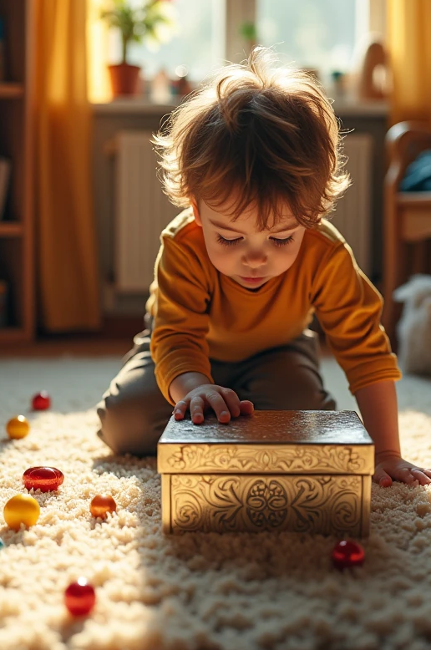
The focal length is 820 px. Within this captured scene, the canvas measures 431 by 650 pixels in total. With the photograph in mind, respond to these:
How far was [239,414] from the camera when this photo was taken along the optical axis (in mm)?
889

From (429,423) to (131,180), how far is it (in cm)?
135

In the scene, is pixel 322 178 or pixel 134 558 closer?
pixel 134 558

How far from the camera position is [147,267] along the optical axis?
8.04ft

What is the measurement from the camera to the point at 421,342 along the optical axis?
1844 mm

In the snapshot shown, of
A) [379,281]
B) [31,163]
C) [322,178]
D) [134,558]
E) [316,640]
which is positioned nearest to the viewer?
[316,640]

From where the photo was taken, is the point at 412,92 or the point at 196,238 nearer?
the point at 196,238

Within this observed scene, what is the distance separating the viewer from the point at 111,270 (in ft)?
8.48

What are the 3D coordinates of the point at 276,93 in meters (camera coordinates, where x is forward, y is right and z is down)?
(0.94, 0.07, -0.27)

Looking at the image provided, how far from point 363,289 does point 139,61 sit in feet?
5.92

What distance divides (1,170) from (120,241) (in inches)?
15.7

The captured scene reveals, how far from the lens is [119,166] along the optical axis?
240cm

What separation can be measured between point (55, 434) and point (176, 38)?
5.64 ft

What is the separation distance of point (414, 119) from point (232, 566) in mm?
2024

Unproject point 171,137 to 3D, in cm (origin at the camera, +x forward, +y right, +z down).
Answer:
(102, -6, -24)

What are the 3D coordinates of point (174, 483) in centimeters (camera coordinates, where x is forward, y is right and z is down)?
(81, -4, 16)

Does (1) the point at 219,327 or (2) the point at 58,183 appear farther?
(2) the point at 58,183

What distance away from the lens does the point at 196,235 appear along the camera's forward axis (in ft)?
3.53

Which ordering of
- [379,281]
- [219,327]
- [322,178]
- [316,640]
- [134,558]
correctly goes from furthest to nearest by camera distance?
[379,281]
[219,327]
[322,178]
[134,558]
[316,640]

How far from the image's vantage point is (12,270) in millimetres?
2354

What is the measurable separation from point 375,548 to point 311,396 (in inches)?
15.8

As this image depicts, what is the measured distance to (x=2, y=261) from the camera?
96.0 inches

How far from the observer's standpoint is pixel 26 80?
7.24ft
